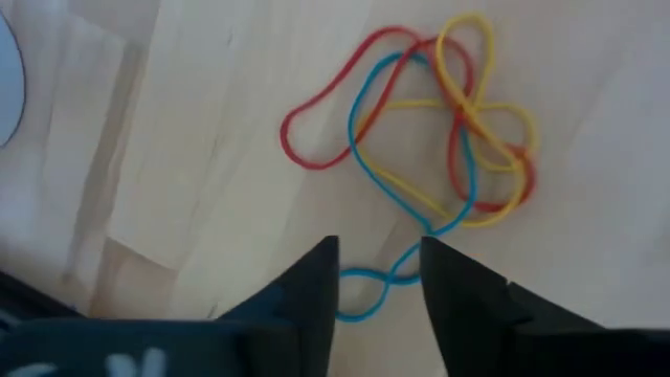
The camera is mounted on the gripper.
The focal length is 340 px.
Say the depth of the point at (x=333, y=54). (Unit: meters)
0.142 meters
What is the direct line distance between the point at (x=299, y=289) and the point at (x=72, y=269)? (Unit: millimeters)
192 millimeters
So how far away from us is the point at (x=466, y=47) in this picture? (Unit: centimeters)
13.1 centimeters
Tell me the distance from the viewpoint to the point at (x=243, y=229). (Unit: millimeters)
167 millimeters
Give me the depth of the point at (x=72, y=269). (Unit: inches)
7.6 inches
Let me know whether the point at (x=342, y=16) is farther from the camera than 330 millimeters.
no
